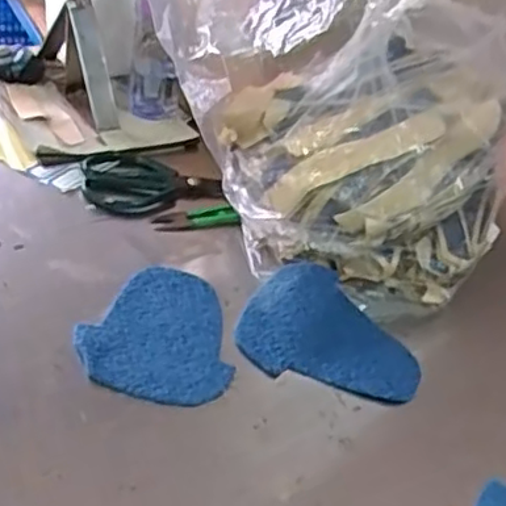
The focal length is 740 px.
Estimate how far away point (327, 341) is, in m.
0.62
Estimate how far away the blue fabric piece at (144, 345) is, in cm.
61.8
